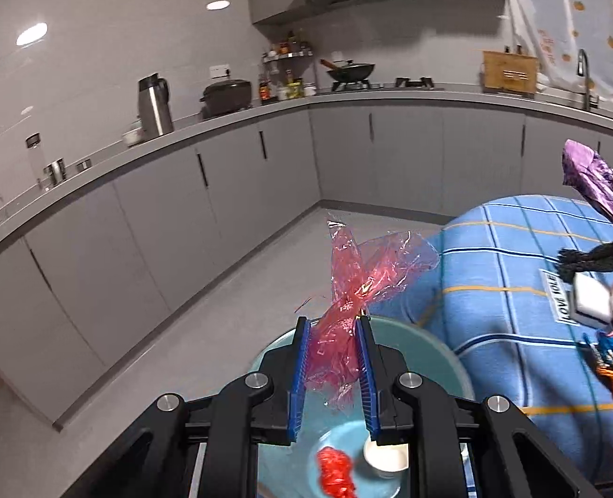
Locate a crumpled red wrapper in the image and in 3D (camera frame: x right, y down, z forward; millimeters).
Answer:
(337, 472), at (35, 309, 312)

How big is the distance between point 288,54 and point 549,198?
2084 mm

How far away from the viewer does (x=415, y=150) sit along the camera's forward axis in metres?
1.43

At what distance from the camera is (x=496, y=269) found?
0.993 feet

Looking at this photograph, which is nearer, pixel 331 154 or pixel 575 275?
pixel 575 275

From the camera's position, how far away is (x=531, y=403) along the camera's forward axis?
148mm

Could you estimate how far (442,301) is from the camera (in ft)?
0.98

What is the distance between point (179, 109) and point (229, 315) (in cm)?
127.4

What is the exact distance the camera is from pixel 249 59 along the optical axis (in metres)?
1.84

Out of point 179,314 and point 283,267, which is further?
point 283,267

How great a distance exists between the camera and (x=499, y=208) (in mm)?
425

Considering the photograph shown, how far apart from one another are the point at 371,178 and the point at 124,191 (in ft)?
4.38

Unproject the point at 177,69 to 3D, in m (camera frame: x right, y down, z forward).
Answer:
(-0.821, -1.101, 1.423)

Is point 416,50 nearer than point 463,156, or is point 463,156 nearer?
point 463,156

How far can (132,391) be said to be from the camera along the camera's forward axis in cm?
90.9

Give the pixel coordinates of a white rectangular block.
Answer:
(590, 298)

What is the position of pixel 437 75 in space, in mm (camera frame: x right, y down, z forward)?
(852, -1180, 1556)

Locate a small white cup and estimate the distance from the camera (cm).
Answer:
[385,456], 26.5 cm

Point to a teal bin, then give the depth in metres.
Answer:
(430,345), 0.258 metres

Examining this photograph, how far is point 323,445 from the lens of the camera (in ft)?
1.20

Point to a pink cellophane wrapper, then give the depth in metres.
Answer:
(369, 275), 0.160 metres

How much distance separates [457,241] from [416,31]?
1.90 metres
